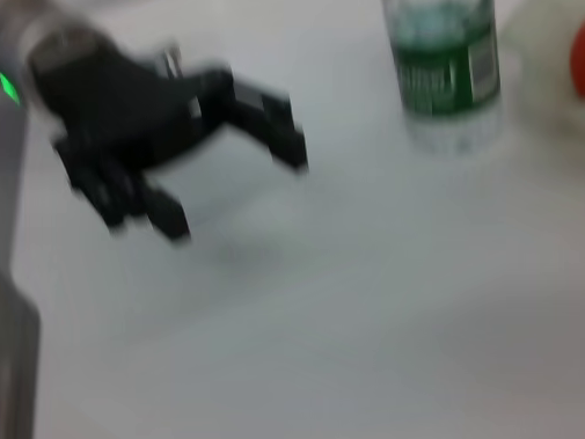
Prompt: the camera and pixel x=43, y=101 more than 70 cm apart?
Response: No.

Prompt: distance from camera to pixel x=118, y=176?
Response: 32.4 cm.

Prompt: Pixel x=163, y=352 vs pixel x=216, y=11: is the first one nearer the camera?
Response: Yes.

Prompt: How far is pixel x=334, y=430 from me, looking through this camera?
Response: 31.8 cm.

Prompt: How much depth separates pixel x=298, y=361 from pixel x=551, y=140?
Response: 7.5 cm.

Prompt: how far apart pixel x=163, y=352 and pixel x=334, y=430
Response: 11.1 cm.

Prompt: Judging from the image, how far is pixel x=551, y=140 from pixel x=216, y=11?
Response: 38.9 cm.

